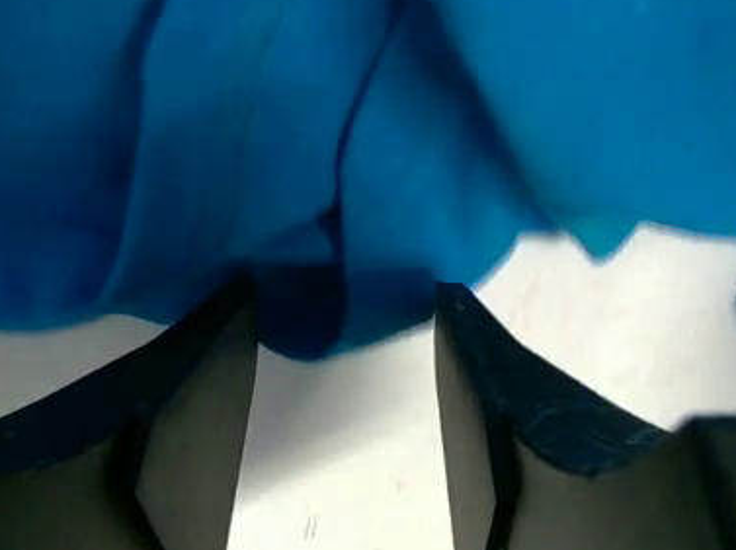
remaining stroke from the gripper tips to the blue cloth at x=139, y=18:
0.6 inches
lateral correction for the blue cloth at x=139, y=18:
Left
